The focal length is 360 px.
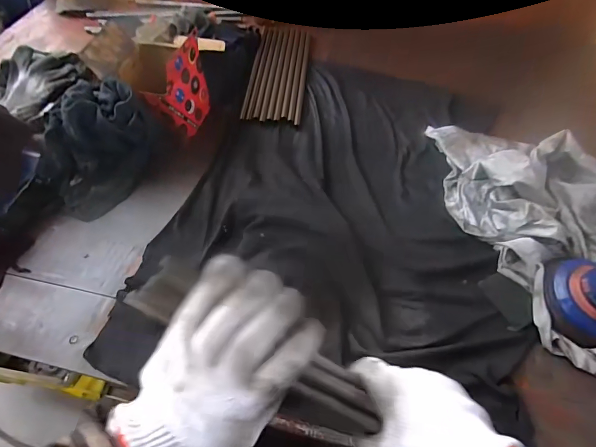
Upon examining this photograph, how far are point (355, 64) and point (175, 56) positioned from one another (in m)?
0.42

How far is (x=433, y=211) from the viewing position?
0.57 metres

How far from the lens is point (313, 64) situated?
827mm

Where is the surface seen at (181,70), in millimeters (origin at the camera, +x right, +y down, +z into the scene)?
(-197, -256, 600)

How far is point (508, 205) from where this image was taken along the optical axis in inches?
21.25

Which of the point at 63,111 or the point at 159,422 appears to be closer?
the point at 159,422

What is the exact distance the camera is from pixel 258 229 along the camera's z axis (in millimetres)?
558

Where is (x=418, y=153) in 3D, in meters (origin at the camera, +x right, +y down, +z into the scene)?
(0.210, -0.124, 0.656)

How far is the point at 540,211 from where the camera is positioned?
50.1cm

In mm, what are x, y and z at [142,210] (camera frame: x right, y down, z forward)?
(-264, -23, 603)

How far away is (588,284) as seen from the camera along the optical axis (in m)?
0.45

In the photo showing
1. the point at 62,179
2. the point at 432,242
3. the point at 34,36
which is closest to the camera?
the point at 432,242

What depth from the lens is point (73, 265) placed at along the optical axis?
542 mm

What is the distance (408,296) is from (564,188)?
27.0 cm

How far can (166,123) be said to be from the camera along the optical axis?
636mm

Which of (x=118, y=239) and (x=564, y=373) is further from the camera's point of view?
(x=118, y=239)

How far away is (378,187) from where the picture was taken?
61.4 centimetres

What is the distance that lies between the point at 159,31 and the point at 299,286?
0.73 meters

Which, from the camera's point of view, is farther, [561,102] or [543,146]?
[561,102]

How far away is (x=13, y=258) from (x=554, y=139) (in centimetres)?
82.7

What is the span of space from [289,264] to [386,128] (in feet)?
1.15

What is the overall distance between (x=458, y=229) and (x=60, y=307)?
1.923 ft

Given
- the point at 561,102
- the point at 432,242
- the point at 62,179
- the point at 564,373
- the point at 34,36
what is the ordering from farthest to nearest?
the point at 34,36
the point at 561,102
the point at 62,179
the point at 432,242
the point at 564,373
